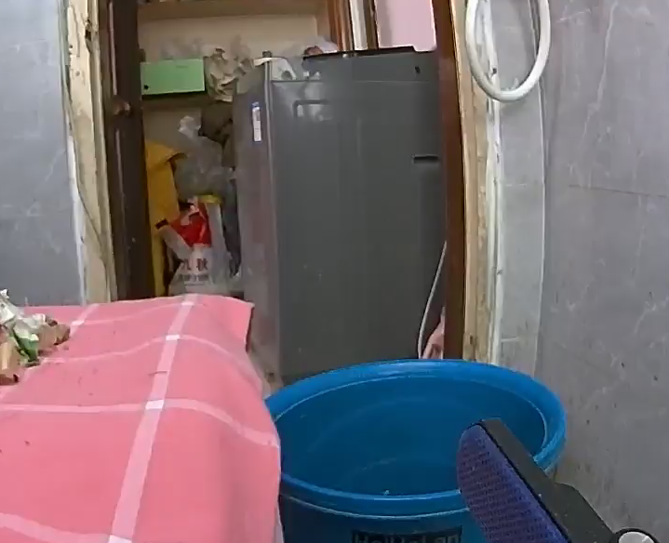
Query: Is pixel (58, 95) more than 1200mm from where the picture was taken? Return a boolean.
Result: False
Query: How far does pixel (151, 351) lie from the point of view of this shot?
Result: 368mm
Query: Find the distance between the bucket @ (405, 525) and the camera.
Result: 340mm
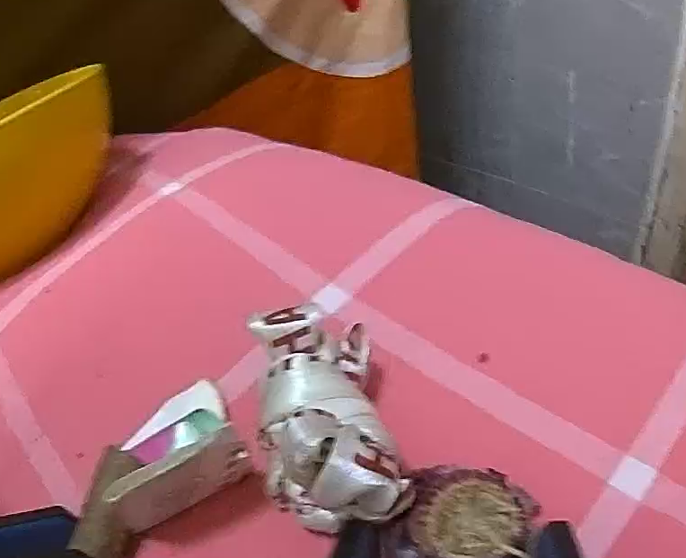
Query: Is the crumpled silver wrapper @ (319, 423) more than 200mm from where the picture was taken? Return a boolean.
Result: False
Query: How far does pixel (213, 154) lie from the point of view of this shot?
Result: 259mm
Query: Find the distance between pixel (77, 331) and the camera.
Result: 183mm
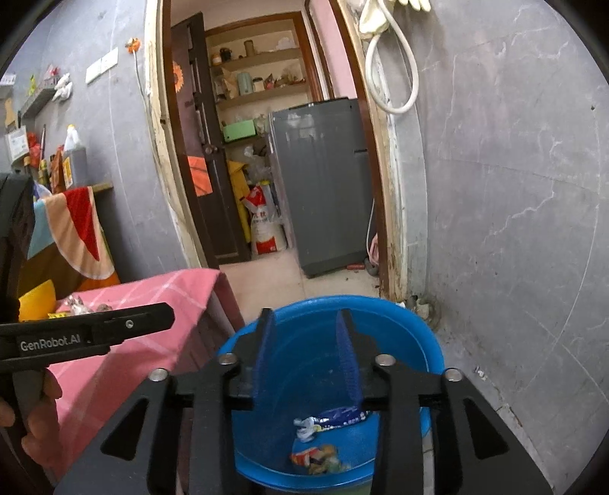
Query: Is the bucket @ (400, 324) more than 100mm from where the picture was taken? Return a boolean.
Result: True
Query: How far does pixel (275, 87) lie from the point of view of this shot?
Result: 1566mm
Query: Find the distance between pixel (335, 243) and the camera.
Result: 1164mm
